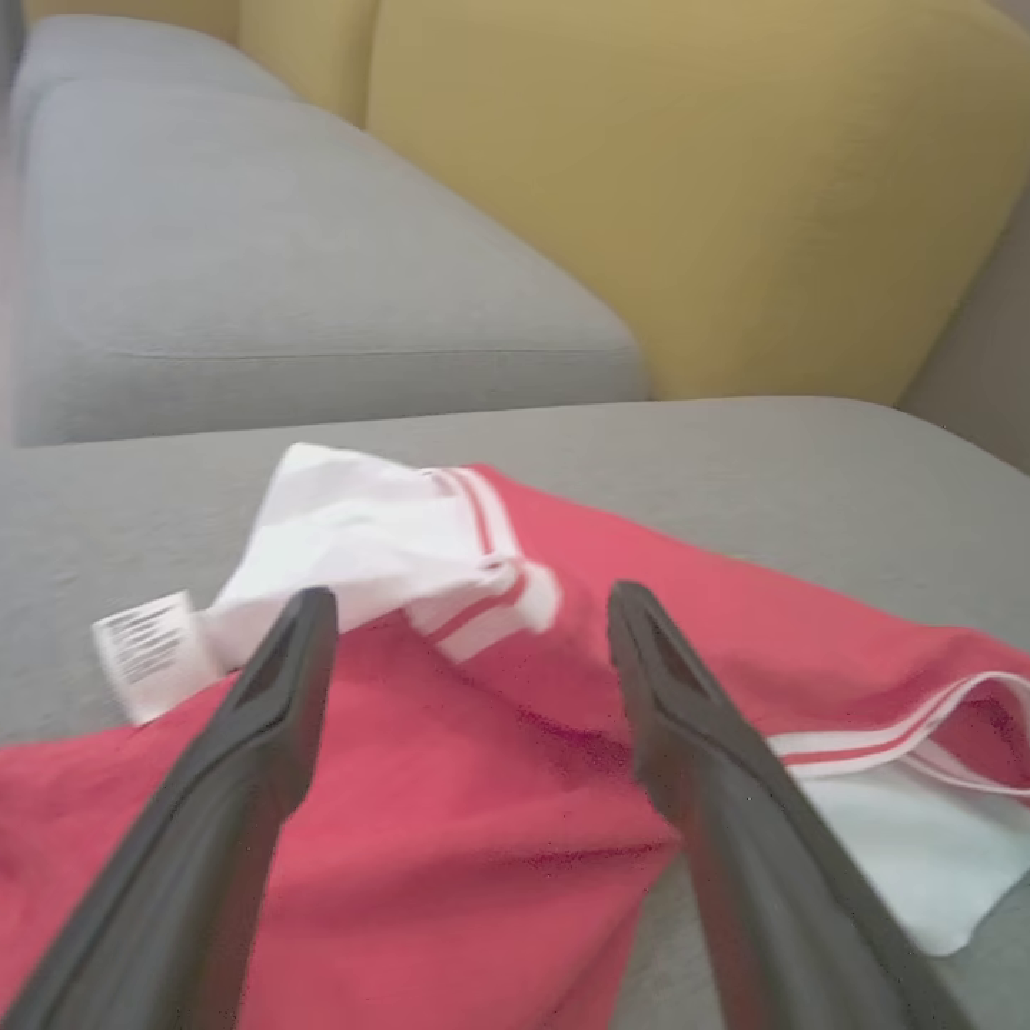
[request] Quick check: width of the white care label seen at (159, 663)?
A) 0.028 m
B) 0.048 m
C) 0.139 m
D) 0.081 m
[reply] A
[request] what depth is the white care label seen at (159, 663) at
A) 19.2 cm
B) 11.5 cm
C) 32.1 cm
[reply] A
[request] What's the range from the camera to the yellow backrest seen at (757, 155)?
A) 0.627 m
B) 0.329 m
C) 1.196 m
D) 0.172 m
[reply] A
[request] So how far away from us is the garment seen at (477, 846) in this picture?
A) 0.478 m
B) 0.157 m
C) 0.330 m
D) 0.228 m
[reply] B
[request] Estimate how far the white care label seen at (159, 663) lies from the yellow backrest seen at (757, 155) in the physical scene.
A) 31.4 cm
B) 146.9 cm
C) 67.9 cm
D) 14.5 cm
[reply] C
